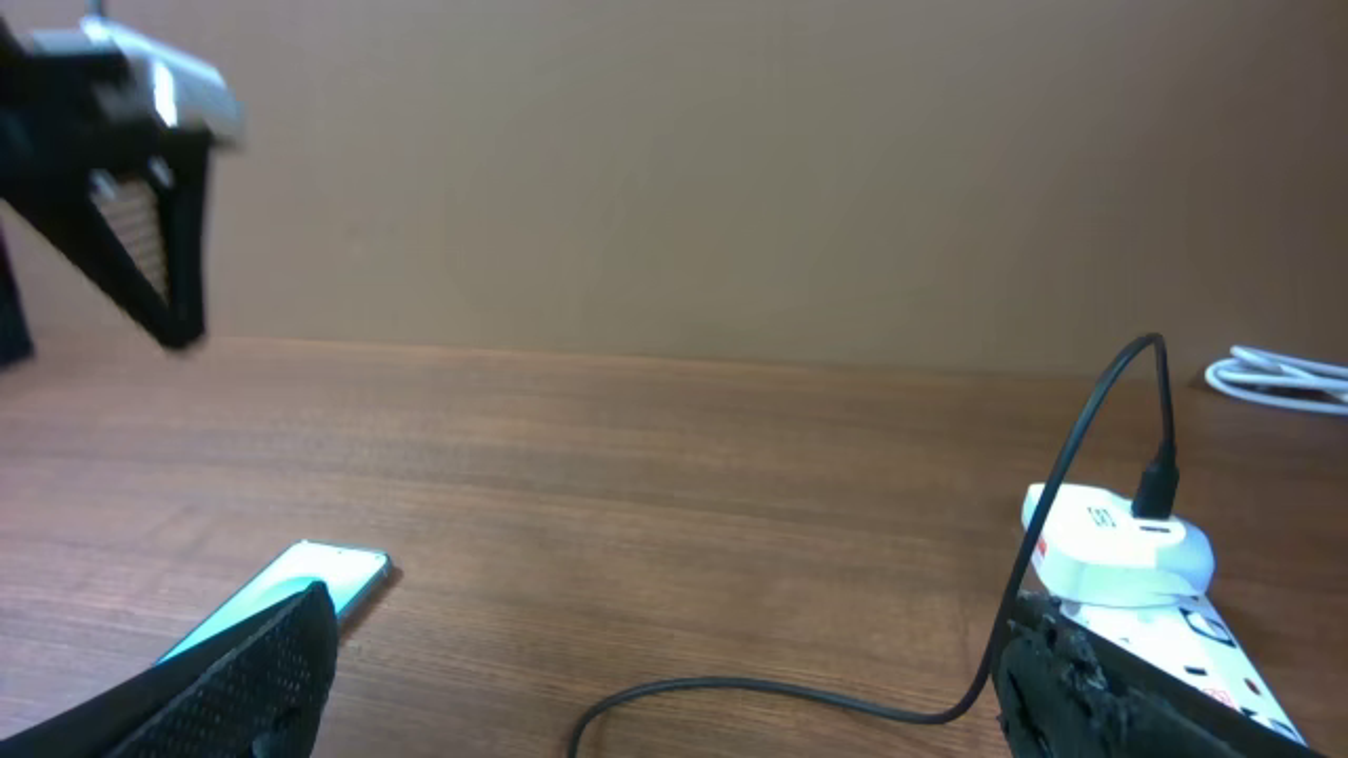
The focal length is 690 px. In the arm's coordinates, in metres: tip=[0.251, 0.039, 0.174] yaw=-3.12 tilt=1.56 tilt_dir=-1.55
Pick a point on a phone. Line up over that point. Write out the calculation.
Phone: at (348, 567)
Where the gripper would land: below the image
Error right in the image ≈ -0.185 m
Error up in the image ≈ 0.228 m
Image right, in the arm's axes = (cos(yaw), sin(yaw)) = (cos(-3.12), sin(-3.12)) = (-1.000, -0.022)
Image up, in the arm's axes = (-sin(yaw), cos(yaw)) = (0.022, -1.000)
Move = error right × image right + error up × image up = -0.185 × (-1.000, -0.022) + 0.228 × (0.022, -1.000) = (0.190, -0.224) m
Goal = tip + move = (0.251, 0.039) + (0.190, -0.224) = (0.441, -0.185) m
Distance to move = √(0.190² + (-0.224)²) = 0.294 m
Already lined up (within 0.02 m)? 0.294 ≥ 0.02, so no
